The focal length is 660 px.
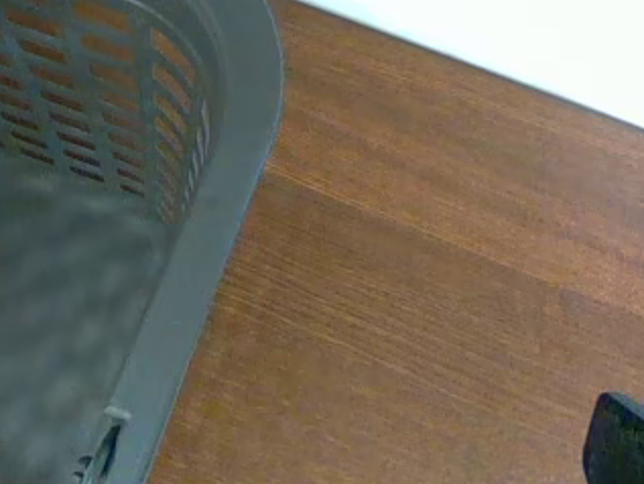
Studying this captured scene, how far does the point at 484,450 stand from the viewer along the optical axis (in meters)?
0.47

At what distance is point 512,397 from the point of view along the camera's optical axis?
478 mm

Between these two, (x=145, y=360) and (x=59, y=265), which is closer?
(x=145, y=360)

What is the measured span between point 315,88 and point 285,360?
0.21m

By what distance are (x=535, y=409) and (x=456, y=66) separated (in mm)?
267

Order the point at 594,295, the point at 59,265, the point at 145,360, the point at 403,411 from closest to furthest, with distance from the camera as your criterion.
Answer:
the point at 145,360
the point at 59,265
the point at 403,411
the point at 594,295

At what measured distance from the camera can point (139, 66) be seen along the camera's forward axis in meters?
0.27

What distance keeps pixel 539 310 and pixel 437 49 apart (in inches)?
8.59

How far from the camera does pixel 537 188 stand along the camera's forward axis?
1.703 ft

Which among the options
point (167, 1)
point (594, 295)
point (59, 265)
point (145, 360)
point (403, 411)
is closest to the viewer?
point (145, 360)

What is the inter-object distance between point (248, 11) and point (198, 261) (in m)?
0.09

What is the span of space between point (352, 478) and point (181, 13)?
1.094ft

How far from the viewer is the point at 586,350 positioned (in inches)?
19.42

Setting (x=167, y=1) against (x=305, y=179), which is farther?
(x=305, y=179)

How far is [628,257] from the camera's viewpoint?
0.52m

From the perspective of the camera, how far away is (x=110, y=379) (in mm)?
413

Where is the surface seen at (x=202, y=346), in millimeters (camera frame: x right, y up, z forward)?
(-83, -72, 455)

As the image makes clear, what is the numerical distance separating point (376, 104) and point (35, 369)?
0.31 metres

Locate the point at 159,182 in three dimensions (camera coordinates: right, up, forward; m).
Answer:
(-0.097, 0.036, 0.385)

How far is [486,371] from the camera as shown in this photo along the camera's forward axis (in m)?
0.48

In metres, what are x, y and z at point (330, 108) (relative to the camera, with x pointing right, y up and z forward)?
(0.005, 0.104, 0.510)

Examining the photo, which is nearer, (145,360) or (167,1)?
(145,360)

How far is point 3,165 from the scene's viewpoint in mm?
435
